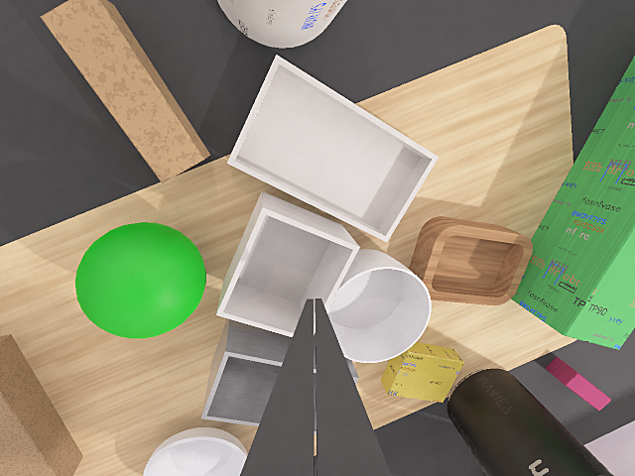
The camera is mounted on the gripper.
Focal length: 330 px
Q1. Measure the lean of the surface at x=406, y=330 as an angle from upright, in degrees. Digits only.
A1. 3

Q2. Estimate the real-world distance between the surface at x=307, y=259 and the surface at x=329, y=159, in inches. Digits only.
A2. 3

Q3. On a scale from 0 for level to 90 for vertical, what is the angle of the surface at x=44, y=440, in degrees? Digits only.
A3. 90

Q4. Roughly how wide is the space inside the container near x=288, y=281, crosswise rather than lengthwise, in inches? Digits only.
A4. 2

